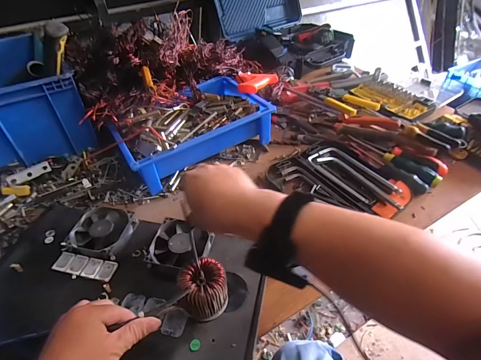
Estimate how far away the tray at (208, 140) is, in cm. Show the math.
Edges: (129, 167), (270, 102)
Actual size ≈ 32.8 cm
Size in the image = √((270 - 129)² + (167 - 102)²) = 155 px
Focal length ≈ 300 px
Depth = focal length · actual size / size in the image = 300 · 32.8 / 155 = 63.5 cm
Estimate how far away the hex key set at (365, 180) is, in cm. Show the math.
Edges: (317, 143), (403, 209)
Actual size ≈ 20.6 cm
Size in the image = √((403 - 317)² + (209 - 143)²) = 108 px
Depth = focal length · actual size / size in the image = 300 · 20.6 / 108 = 57.2 cm
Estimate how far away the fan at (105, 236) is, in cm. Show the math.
Edges: (68, 233), (132, 233)
Actual size ≈ 10.0 cm
Size in the image = 132 - 68 = 64 px
Depth = focal length · actual size / size in the image = 300 · 10.0 / 64 = 46.9 cm
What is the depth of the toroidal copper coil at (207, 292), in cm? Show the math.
Edges: (202, 257), (202, 321)
Actual size ≈ 8.0 cm
Size in the image = 321 - 257 = 64 px
Depth = focal length · actual size / size in the image = 300 · 8.0 / 64 = 37.5 cm
